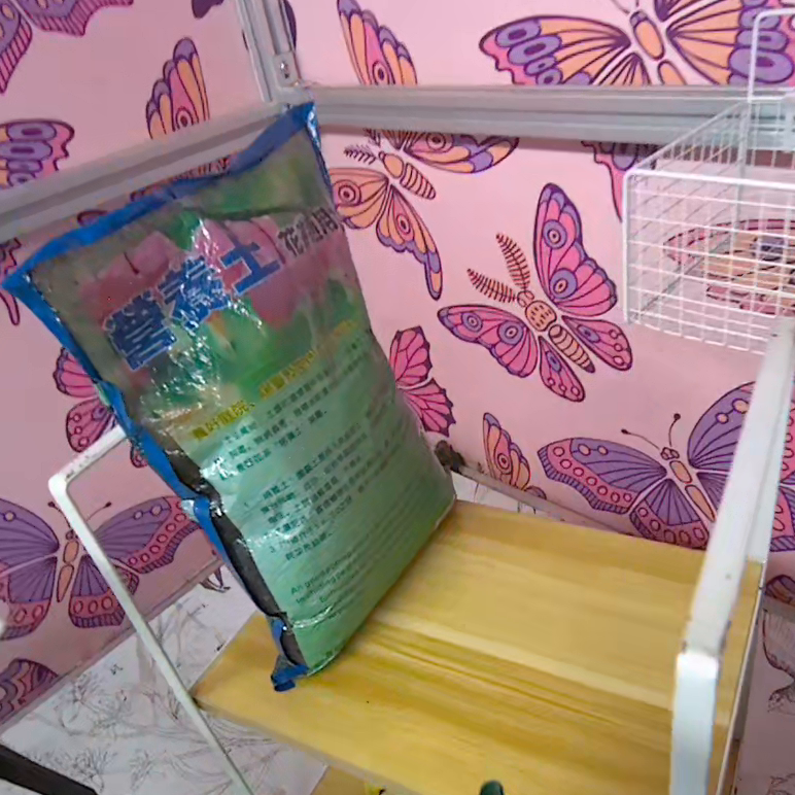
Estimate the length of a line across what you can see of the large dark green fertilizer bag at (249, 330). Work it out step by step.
Real size ≈ 22.2 cm
Opposite edges: (156, 192), (408, 565)
Apparent size = √((408 - 156)² + (565 - 192)²) = 450 px
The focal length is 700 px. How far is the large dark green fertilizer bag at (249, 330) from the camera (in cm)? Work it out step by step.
Depth = focal length · real size / apparent size = 700 · 22.2 / 450 = 34.5 cm
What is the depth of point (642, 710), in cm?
35.6
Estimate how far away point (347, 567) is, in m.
0.38
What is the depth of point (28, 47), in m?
0.58
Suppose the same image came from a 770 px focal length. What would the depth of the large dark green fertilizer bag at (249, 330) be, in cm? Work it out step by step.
Depth = focal length · real size / apparent size = 770 · 22.2 / 450 = 38.0 cm
